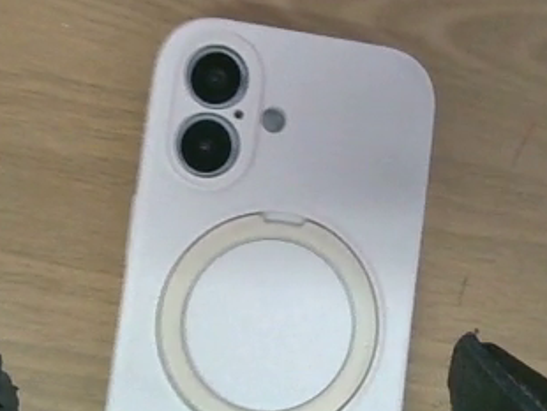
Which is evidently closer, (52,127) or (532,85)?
(52,127)

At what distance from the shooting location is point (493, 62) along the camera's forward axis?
0.200m

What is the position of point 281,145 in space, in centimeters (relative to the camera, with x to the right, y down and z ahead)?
(0.2, -1.6, 17.9)

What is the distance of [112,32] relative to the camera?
18.3cm

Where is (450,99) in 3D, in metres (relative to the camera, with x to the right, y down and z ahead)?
(0.050, -0.030, 0.198)

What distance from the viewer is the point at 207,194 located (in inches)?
6.92

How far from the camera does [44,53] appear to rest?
0.180 metres

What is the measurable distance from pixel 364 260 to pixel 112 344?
0.229 feet

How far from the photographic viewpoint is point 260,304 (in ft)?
0.584

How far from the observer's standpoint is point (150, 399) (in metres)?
0.175

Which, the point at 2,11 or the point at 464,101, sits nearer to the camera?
the point at 2,11

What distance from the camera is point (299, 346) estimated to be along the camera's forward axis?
18.0cm

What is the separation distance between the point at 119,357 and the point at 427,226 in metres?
0.090

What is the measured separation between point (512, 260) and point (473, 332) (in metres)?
0.023

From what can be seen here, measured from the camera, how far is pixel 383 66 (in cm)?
18.4

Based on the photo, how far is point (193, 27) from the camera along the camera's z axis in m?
0.176

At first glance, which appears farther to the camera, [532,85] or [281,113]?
[532,85]

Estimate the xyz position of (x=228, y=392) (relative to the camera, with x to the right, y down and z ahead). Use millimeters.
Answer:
(-12, 47, 177)

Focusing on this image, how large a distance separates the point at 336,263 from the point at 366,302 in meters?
0.013

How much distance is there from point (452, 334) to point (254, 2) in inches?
4.22

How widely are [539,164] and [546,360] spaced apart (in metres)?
0.055
